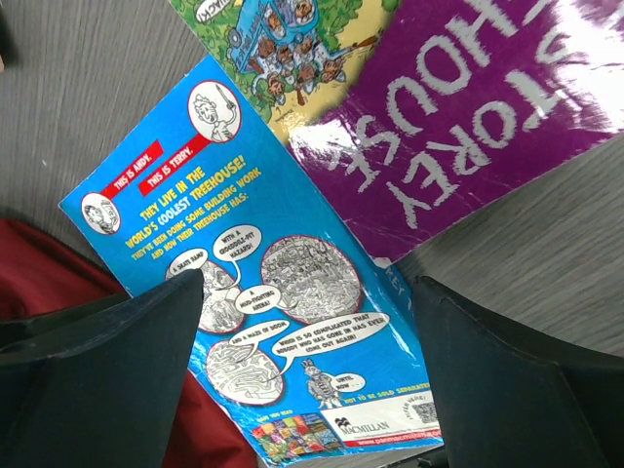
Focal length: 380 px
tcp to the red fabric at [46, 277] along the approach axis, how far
approximately 5 centimeters
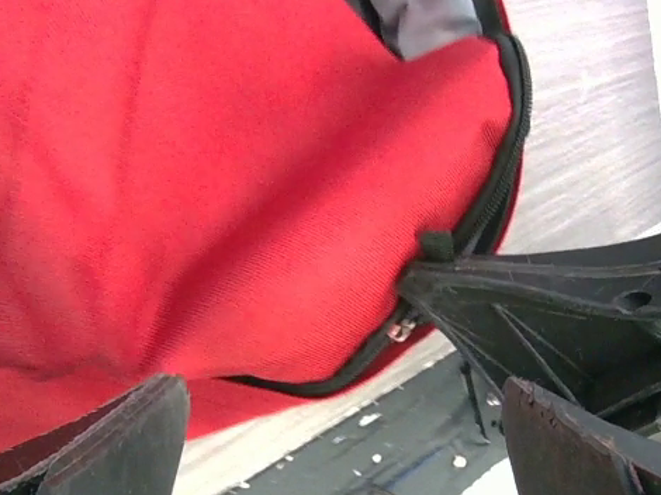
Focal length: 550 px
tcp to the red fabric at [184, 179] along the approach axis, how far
approximately 9 centimeters
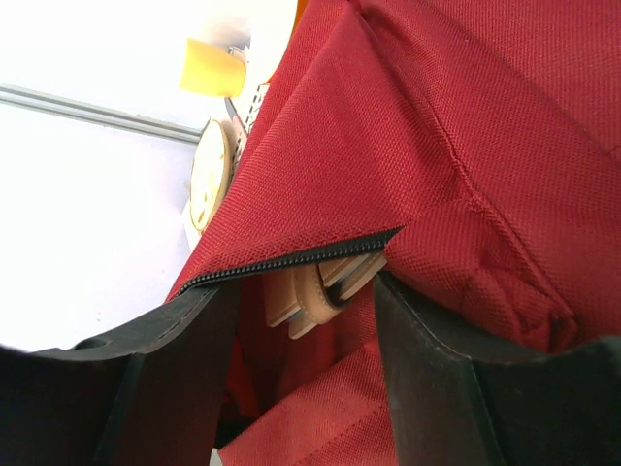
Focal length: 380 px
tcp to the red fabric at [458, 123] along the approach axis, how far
approximately 3 centimeters
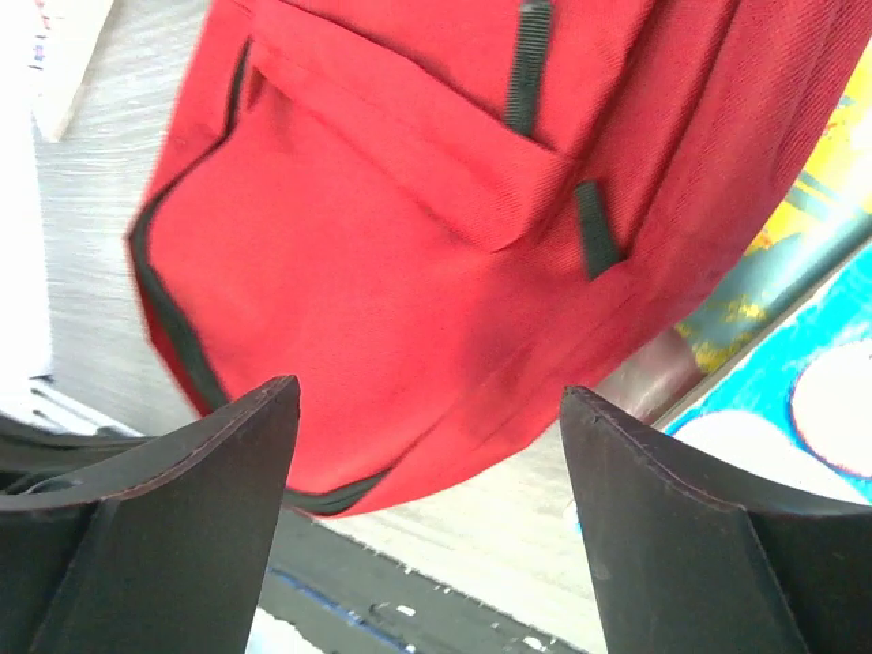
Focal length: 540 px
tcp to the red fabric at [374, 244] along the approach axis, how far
approximately 12 centimeters
